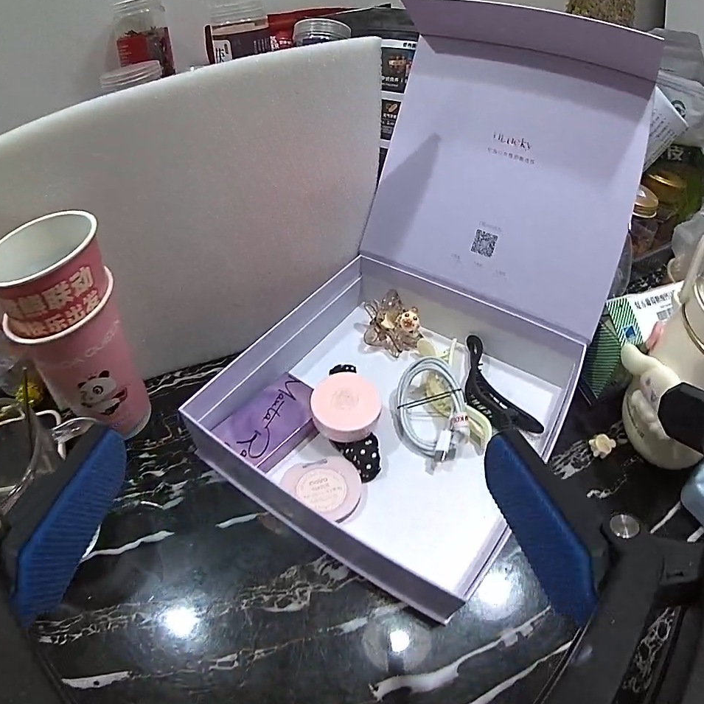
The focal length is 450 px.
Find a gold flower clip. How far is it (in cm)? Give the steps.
Position in the image: (392, 322)
Edges: (391, 354), (394, 291)
Apparent span = sqrt((394 - 391)^2 + (354 - 291)^2) = 63 px
Physical span ≈ 5.7 cm
Distance = focal length * physical span / apparent span = 450 * 5.7 / 63 = 40.7 cm
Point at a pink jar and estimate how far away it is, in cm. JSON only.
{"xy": [346, 408], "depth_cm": 30.4}
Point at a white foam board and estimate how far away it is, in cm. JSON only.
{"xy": [171, 186], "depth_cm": 30.7}
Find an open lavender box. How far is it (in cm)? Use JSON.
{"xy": [451, 525], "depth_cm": 26.7}
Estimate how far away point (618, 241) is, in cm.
28.0
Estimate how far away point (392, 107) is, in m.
0.41
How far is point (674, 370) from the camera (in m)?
0.22
